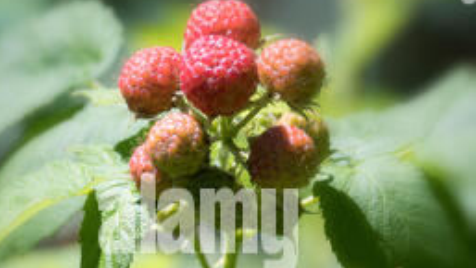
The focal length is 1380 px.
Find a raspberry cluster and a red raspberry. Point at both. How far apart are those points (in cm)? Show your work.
Raspberry cluster: pixel (226, 95), depth ≈ 20.2 cm
Red raspberry: pixel (219, 74), depth ≈ 20.0 cm
Offset across the image ≈ 0.3 cm
Depth offset = 20.2 − 20.0 = 0.2 cm
Straight-line distance = √(offset across the image² + depth offset²) = √(0.3² + 0.2²) = 0.4 cm
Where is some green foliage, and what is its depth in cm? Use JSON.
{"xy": [106, 250], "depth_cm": 19.7}
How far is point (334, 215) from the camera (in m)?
0.208
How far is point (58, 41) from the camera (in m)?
0.259
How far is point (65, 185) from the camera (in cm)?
20.6
